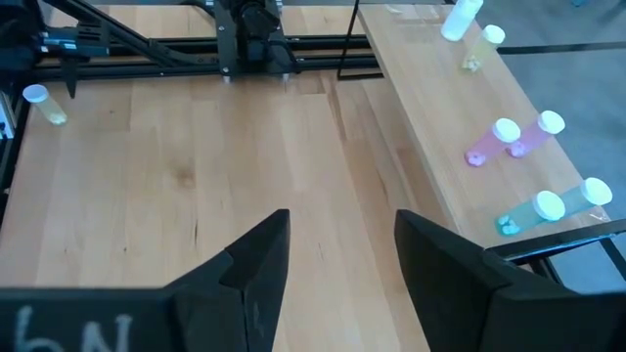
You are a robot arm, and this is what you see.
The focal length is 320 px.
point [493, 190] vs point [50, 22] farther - Point [50, 22]
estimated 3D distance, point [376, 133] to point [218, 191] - 285 millimeters
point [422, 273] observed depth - 86 millimeters
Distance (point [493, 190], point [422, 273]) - 327 millimeters
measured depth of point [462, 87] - 434 millimeters
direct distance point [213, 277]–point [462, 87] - 457 millimeters
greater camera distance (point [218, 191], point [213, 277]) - Point [218, 191]
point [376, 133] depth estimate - 559 millimeters
